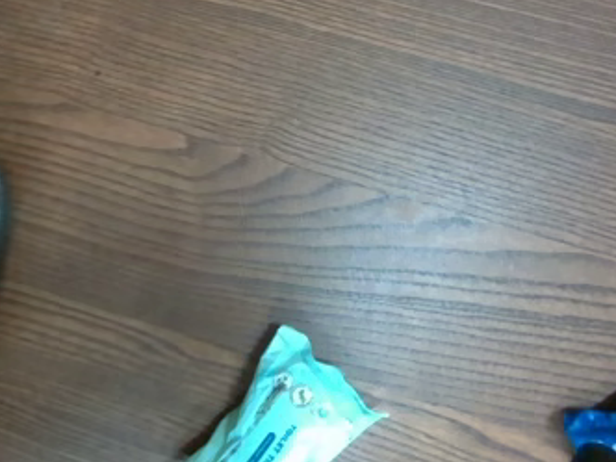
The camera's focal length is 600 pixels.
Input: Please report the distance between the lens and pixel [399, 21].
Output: roughly 40.0 centimetres
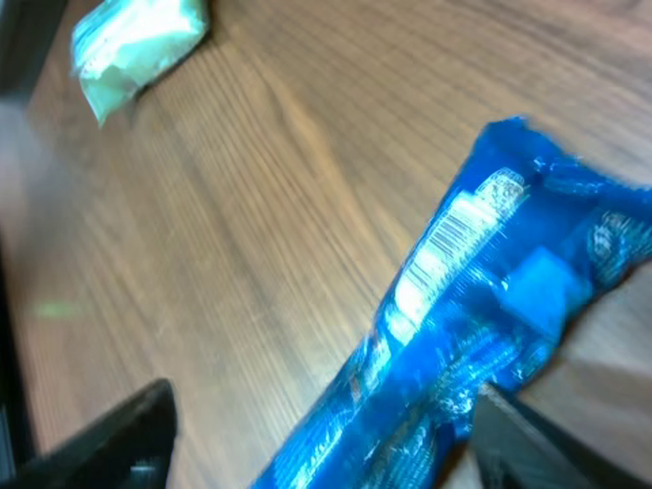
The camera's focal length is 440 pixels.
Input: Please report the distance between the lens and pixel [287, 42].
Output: roughly 22.2 centimetres
